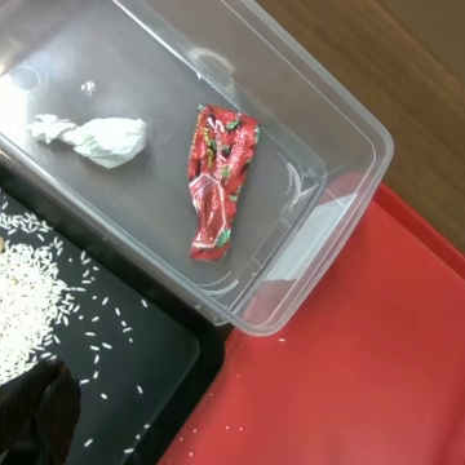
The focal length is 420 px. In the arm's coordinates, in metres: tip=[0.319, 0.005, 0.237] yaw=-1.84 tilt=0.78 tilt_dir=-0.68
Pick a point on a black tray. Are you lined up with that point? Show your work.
Black tray: at (169, 362)
Going straight down, the gripper lands at: (155, 349)
Error right in the picture ≈ 0.012 m
Error up in the picture ≈ -0.009 m
Picture right, in the arm's axes = (cos(yaw), sin(yaw)) = (cos(-1.84), sin(-1.84)) = (-0.266, -0.964)
Picture up, in the arm's axes = (-sin(yaw), cos(yaw)) = (0.964, -0.266)
Move = error right * picture right + error up * picture up = 0.012 * (-0.266, -0.964) + (-0.009) * (0.964, -0.266) = (-0.012, -0.009) m
Goal = tip + move = (0.319, 0.005) + (-0.012, -0.009) = (0.307, -0.004) m
Length of the move = sqrt((-0.012)^2 + (-0.009)^2) = 0.015 m
Lined up (within 0.02 m)? 0.015 < 0.02, so yes
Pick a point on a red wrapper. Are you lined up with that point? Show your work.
Red wrapper: at (227, 129)
Going straight down, the gripper lands at: (155, 349)
Error right in the picture ≈ 0.045 m
Error up in the picture ≈ 0.184 m
Picture right, in the arm's axes = (cos(yaw), sin(yaw)) = (cos(-1.84), sin(-1.84)) = (-0.266, -0.964)
Picture up, in the arm's axes = (-sin(yaw), cos(yaw)) = (0.964, -0.266)
Move = error right * picture right + error up * picture up = 0.045 * (-0.266, -0.964) + 0.184 * (0.964, -0.266) = (0.165, -0.092) m
Goal = tip + move = (0.319, 0.005) + (0.165, -0.092) = (0.484, -0.087) m
Length of the move = sqrt(0.165^2 + (-0.092)^2) = 0.189 m
Lined up (within 0.02 m)? 0.189 >= 0.02, so no
